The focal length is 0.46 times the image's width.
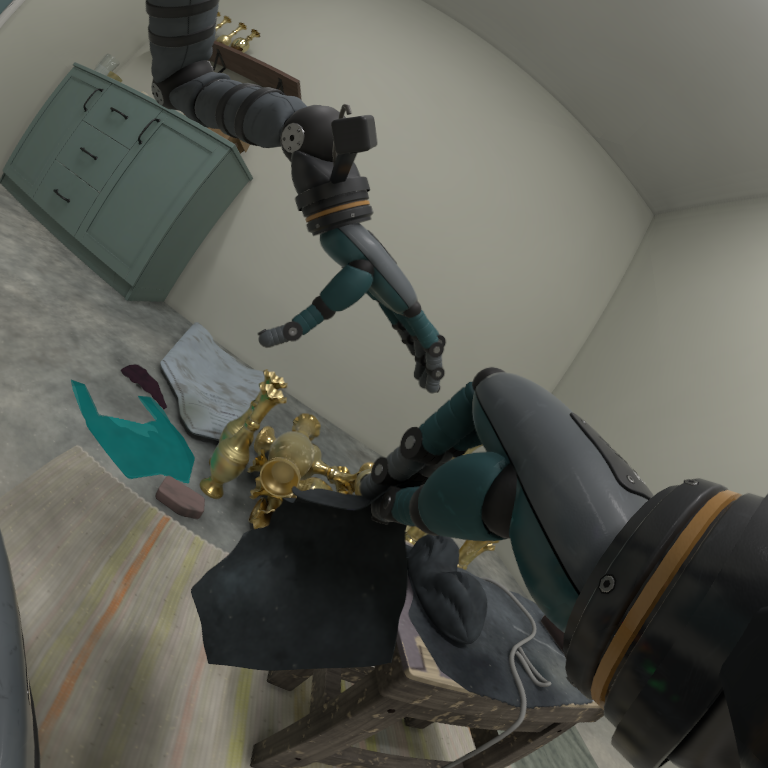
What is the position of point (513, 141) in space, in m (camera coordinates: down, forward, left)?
(-1.467, 1.688, -0.783)

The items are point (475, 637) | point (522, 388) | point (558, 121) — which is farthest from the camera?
point (558, 121)

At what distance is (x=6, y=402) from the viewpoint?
0.37 meters

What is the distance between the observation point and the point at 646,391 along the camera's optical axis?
1.39 meters

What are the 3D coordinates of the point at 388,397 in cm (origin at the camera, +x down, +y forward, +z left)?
(7.2, 188.5, -2.4)

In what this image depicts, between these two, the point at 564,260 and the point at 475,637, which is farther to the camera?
the point at 564,260

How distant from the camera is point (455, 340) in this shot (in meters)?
1.88

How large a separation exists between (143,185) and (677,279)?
9.124ft

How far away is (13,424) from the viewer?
36.2 centimetres

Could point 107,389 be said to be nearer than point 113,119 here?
Yes

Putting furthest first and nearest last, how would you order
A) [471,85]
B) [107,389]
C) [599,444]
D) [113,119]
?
[471,85], [113,119], [107,389], [599,444]

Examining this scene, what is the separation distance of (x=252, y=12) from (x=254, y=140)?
97.07 inches

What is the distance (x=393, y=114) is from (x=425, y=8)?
1060 mm

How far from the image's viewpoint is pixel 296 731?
0.719 ft

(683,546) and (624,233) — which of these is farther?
(624,233)

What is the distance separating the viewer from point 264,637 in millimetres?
173

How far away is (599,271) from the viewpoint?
6.370ft

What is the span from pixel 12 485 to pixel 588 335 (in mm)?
2582

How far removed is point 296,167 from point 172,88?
0.24 m

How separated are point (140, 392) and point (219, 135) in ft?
3.62

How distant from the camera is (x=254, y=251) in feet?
5.32

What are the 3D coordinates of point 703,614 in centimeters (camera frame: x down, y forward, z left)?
(3.3, 2.8, -4.6)

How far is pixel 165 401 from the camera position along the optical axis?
2.794ft
